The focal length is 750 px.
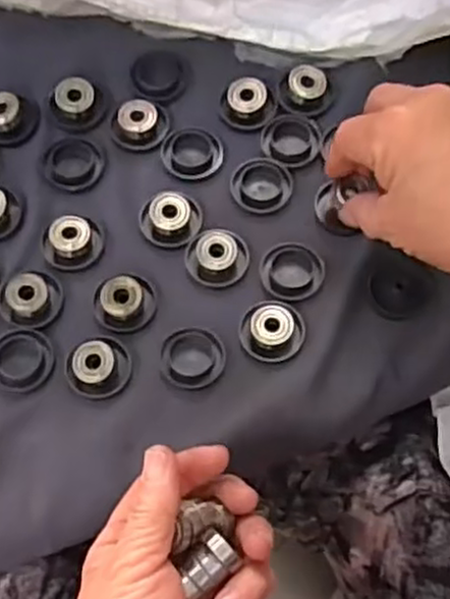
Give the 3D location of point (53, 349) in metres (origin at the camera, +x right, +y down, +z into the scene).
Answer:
(-0.089, 0.027, 0.394)

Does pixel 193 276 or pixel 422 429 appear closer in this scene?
pixel 193 276

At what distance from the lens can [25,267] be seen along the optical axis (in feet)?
1.363

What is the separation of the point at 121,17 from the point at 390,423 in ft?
0.951

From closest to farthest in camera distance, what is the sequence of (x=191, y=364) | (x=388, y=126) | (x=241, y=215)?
(x=388, y=126)
(x=191, y=364)
(x=241, y=215)

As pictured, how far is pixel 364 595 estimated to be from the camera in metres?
0.450

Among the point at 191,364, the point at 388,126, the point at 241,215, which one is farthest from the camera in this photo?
the point at 241,215

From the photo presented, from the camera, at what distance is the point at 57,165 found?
44.2 cm

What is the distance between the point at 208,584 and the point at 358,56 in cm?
31.8

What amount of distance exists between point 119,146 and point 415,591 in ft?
1.022

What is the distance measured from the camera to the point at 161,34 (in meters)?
0.476

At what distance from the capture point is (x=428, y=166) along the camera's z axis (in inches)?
12.97

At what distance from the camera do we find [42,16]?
0.471 meters

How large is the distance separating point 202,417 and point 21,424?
3.60 inches

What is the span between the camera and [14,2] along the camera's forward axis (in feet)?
1.469

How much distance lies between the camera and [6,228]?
16.89 inches

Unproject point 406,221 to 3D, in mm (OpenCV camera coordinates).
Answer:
(82, -33, 345)

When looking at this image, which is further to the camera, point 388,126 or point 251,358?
point 251,358

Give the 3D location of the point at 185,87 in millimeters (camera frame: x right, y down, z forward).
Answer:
(-23, -122, 469)

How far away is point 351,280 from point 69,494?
18.5cm

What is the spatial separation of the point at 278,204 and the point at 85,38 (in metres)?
0.157

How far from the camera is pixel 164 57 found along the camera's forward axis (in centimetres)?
47.5

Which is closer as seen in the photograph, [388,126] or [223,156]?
[388,126]
